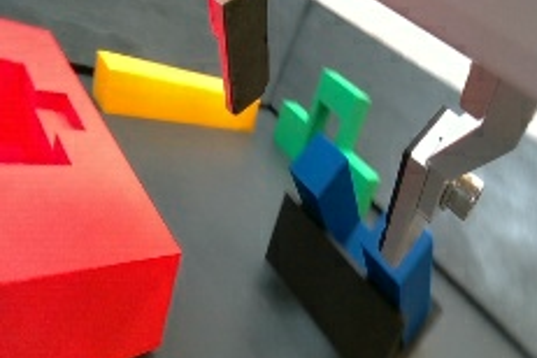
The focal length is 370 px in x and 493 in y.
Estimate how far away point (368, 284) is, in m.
0.242
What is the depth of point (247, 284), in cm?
27.3
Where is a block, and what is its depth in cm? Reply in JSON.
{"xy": [126, 87], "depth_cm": 37.0}
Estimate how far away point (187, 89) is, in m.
0.417
